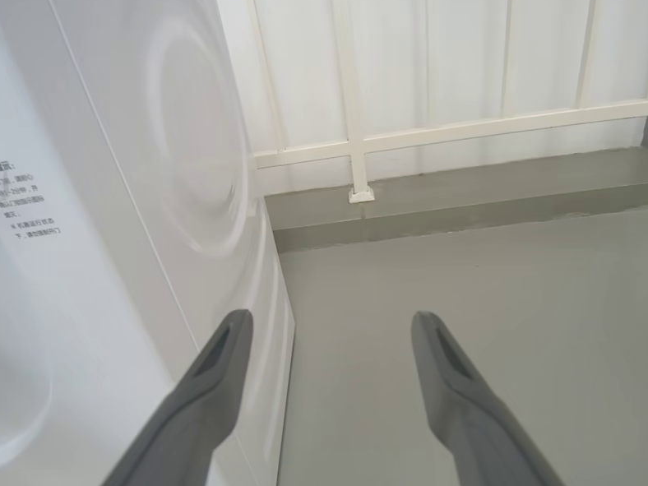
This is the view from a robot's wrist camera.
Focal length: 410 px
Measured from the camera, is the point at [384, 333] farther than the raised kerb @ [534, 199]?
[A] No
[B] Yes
A

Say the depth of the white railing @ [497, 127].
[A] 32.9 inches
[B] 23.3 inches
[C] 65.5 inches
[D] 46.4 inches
D

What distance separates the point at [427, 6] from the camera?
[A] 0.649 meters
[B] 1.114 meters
B

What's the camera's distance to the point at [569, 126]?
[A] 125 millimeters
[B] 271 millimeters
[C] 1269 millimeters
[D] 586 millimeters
C

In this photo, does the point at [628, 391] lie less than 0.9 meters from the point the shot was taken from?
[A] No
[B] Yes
B

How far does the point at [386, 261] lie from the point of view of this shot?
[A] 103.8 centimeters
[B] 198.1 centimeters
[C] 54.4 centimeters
A

